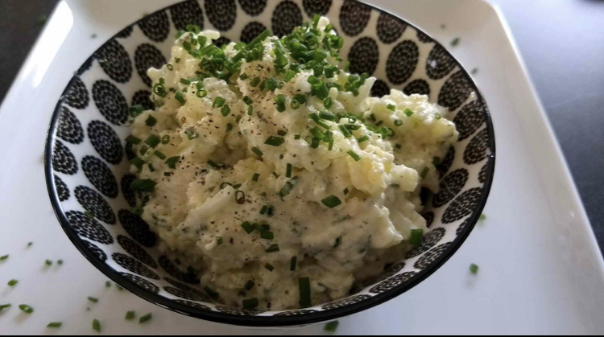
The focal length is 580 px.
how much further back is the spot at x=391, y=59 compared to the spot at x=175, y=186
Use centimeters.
4.6

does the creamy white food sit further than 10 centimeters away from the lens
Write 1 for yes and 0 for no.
1

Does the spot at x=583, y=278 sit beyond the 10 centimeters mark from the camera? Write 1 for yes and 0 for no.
1

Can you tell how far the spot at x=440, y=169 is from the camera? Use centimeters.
21.9

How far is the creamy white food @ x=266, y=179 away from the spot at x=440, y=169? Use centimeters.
7.0

